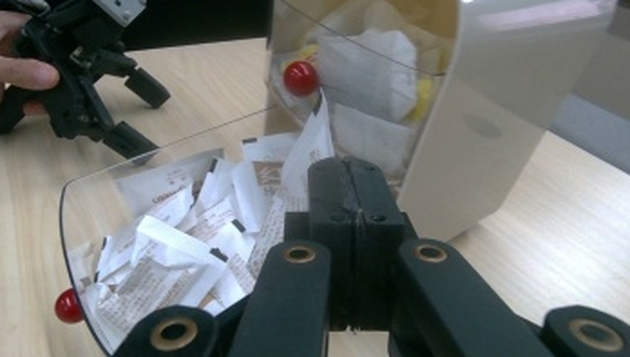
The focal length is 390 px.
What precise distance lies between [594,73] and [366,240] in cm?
159.1

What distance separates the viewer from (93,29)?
28.5cm

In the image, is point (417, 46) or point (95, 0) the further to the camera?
point (95, 0)

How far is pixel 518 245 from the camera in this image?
0.33 meters

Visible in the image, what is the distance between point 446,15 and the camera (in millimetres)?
296

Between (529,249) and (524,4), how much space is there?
227 millimetres

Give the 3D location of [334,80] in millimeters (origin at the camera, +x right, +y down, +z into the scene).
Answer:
(9, -47, 187)

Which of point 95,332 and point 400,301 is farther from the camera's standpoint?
point 95,332

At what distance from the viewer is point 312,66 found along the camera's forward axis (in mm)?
190

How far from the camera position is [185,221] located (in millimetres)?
219

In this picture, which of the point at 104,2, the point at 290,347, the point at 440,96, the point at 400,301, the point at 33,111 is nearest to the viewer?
the point at 290,347

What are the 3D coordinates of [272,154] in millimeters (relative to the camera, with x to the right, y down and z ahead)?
(-28, -16, 257)

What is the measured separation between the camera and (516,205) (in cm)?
36.4

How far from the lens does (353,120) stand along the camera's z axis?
7.31 inches

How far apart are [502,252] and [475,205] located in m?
0.06

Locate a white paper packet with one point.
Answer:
[305, 156]

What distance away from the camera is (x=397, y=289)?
7.7 centimetres

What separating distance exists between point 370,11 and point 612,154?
4.994 ft
